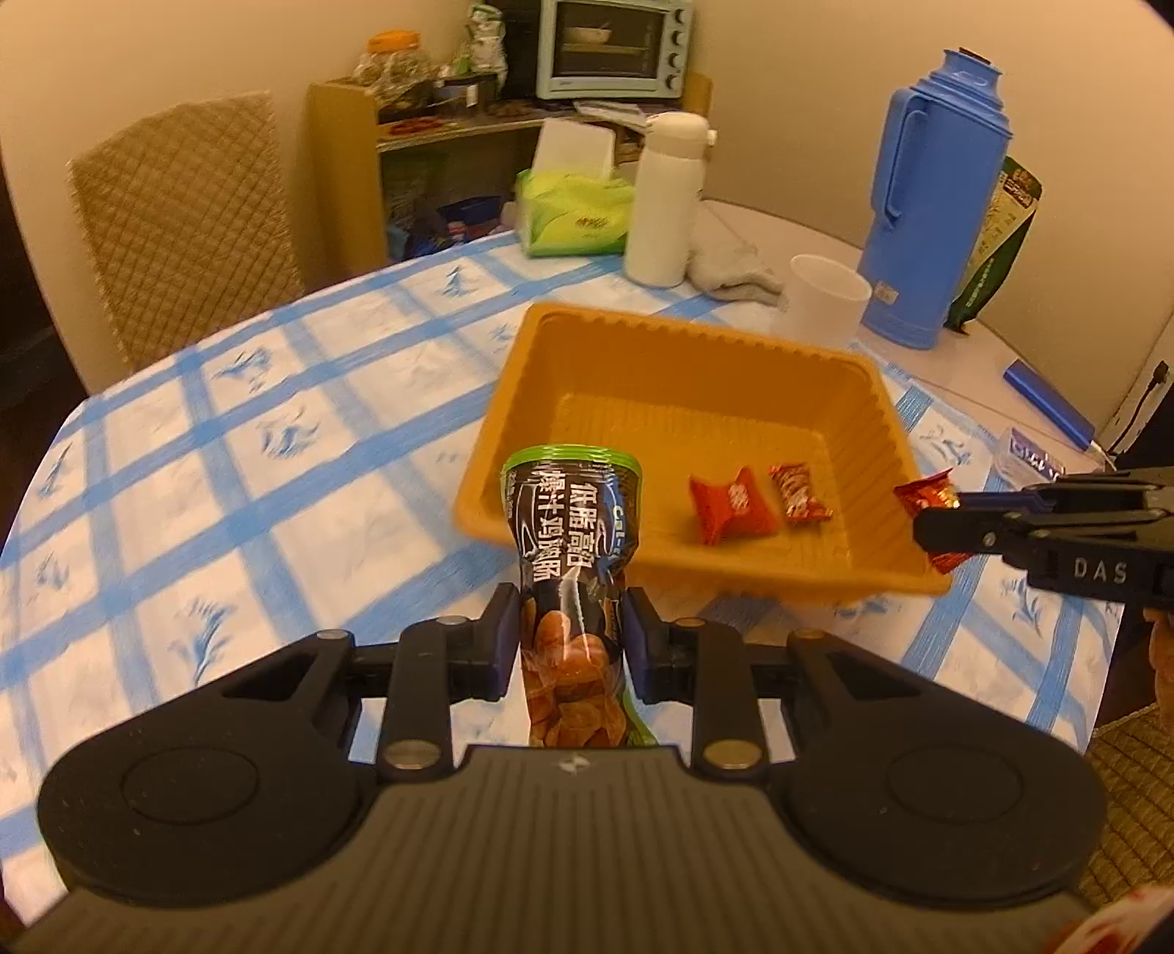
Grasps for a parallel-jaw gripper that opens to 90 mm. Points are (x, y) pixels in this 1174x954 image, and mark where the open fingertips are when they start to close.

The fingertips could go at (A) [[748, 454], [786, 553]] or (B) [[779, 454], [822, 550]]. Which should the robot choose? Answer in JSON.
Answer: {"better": "B", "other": "slips"}

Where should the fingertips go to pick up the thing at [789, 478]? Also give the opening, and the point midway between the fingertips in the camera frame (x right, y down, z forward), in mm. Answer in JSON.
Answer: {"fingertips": [[781, 461], [812, 539]], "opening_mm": 71, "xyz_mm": [157, 24, 364]}

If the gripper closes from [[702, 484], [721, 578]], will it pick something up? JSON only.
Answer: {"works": true}

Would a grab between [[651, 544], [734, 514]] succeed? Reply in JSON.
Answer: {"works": false, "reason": "finger_hits_object"}

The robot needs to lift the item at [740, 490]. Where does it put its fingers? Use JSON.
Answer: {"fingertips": [[681, 531], [772, 502]]}

